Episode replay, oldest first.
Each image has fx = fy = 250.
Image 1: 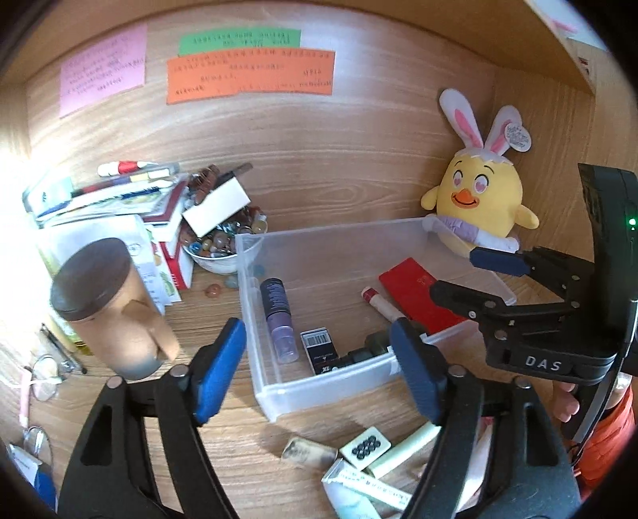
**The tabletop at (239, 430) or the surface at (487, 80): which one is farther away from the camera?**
Between the tabletop at (239, 430) and the surface at (487, 80), the one lying at greater depth is the surface at (487, 80).

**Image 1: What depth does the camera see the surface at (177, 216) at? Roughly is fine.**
The estimated depth of the surface at (177, 216) from the camera is 9 inches.

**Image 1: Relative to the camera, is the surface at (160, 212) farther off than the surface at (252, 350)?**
yes

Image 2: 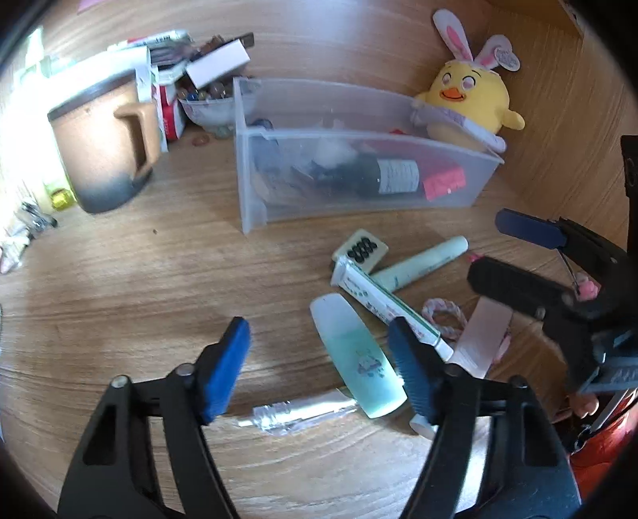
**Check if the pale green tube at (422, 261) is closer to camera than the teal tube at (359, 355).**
no

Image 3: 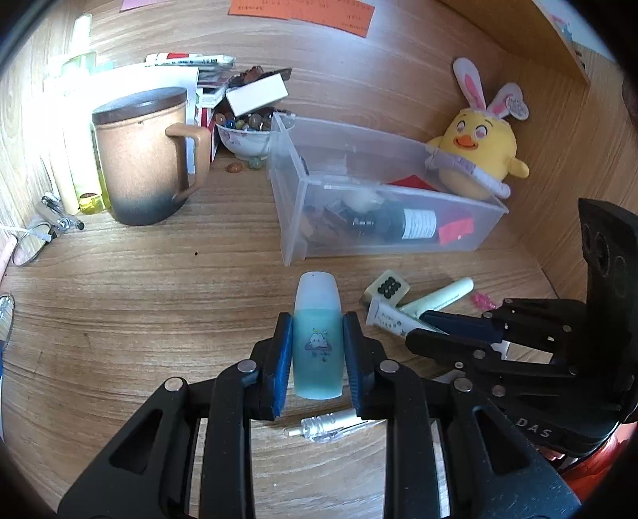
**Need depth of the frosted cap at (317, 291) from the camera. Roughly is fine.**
In this image, the depth of the frosted cap at (317, 291) is roughly 5 inches.

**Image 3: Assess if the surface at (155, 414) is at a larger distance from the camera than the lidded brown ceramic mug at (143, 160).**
no

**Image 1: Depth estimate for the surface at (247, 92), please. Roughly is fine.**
The distance between the camera and the surface at (247, 92) comes out to 9 inches.

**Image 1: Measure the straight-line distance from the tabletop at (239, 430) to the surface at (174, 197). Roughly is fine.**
Going straight from the tabletop at (239, 430) to the surface at (174, 197) covers 9 inches.

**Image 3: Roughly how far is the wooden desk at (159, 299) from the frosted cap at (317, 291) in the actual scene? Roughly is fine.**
A string stretched from the wooden desk at (159, 299) to the frosted cap at (317, 291) would measure 4 inches.

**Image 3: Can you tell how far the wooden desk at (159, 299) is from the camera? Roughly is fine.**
The z-distance from the camera to the wooden desk at (159, 299) is 6 inches.

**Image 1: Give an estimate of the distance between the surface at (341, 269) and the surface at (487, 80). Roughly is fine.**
Measured point to point, the surface at (341, 269) and the surface at (487, 80) are 18 inches apart.

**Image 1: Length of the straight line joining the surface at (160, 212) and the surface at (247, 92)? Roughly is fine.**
The actual distance between the surface at (160, 212) and the surface at (247, 92) is close to 7 inches.

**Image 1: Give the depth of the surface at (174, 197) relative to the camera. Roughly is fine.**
The surface at (174, 197) sits 9 inches from the camera.

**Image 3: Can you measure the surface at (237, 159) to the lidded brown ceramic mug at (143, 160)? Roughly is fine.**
Straight-line distance, the surface at (237, 159) to the lidded brown ceramic mug at (143, 160): 7 inches.

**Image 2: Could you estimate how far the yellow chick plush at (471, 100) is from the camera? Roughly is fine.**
Along the camera's viewing axis, the yellow chick plush at (471, 100) is 10 inches out.

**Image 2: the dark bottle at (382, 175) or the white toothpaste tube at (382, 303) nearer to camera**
For the dark bottle at (382, 175) versus the white toothpaste tube at (382, 303), closer to the camera is the white toothpaste tube.

